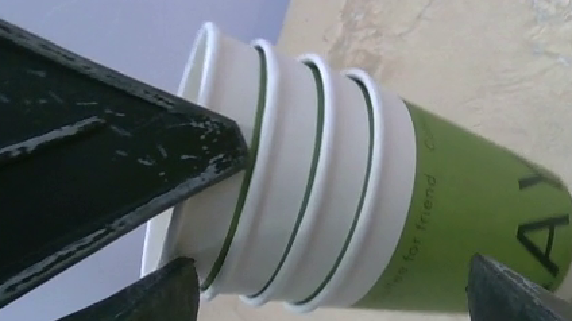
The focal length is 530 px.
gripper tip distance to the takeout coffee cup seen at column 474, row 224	5.3 cm
